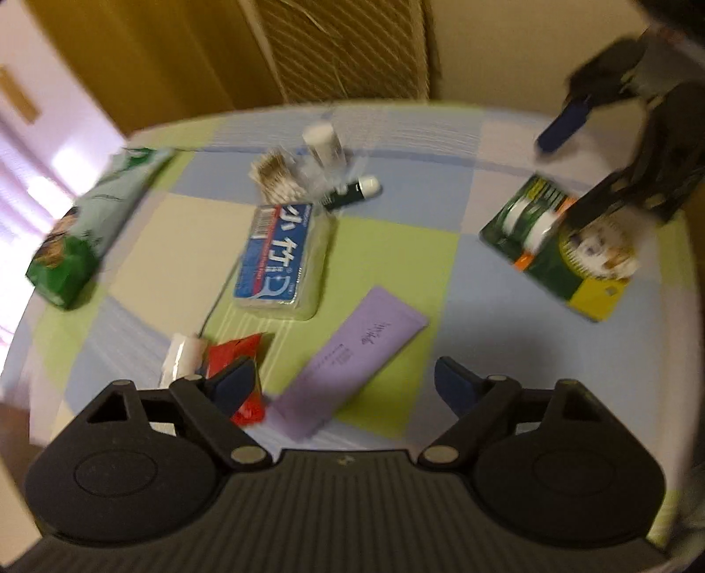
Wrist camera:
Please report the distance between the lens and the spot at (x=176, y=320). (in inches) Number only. 10.2
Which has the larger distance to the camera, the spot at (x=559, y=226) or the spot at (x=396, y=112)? spot at (x=396, y=112)
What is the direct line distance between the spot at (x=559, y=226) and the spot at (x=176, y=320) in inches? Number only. 12.2
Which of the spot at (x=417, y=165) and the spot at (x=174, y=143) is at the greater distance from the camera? spot at (x=174, y=143)
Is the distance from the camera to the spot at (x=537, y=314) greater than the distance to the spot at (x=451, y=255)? No.
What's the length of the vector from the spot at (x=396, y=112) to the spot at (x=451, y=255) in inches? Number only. 7.5
